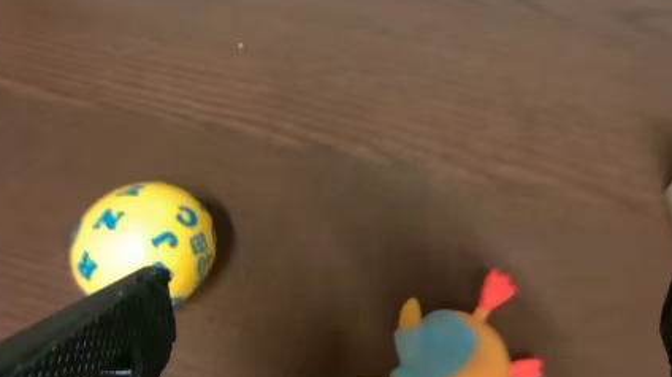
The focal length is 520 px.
Which way should the wrist shift in the image, right or left, to go from hovering above the ball at pixel (x=143, y=239) to hovering above the duck at pixel (x=444, y=349)?
Options: right | left

right

Would it be a mistake to describe the duck at pixel (x=444, y=349) as being to the left of the ball at pixel (x=143, y=239) in this photo?
Options: no | yes

yes

If the robot must leave behind whichever item appears nearer the top of the photo, which of the ball at pixel (x=143, y=239) or the duck at pixel (x=444, y=349) does it take?
Options: the ball | the duck

the duck

